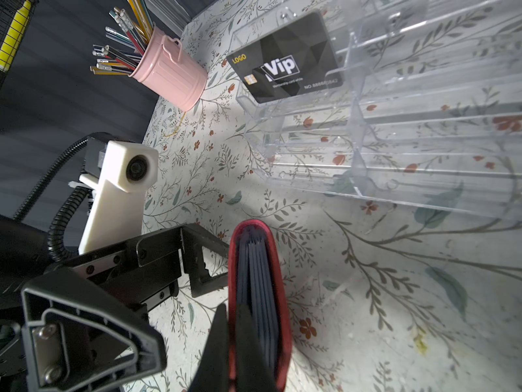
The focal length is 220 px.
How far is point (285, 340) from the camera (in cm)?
8.8
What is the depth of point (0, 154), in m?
0.466
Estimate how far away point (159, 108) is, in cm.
56.7
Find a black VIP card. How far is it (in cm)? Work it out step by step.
Location: (283, 66)
Edge pixels: (272, 32), (294, 95)
Apparent size = √((294 - 272)² + (95 - 32)²) = 67 px
True size ≈ 5.0 cm
Depth = focal length · true size / apparent size = 220 · 5.0 / 67 = 16.4 cm
